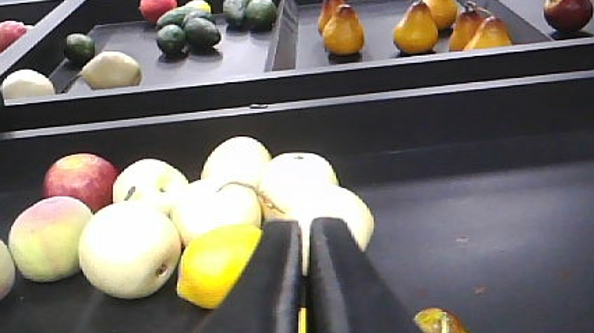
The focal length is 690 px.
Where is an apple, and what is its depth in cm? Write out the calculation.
Location: (568, 7)
Opposite edges: (544, 10), (593, 10)
Size in pixels = 593 - 544 = 49 px
Actual size ≈ 7.9 cm
Distance from the camera = focal length × actual size / size in pixels = 690 × 7.9 / 49 = 111.2 cm
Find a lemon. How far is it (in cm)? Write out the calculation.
Location: (214, 261)
Opposite edges: (191, 302), (233, 224)
Size in pixels = √((233 - 191)² + (302 - 224)²) = 89 px
Actual size ≈ 7.1 cm
Distance from the camera = focal length × actual size / size in pixels = 690 × 7.1 / 89 = 55.0 cm
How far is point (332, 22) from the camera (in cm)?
118.4
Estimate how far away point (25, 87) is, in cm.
99.5
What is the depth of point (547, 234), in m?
0.64
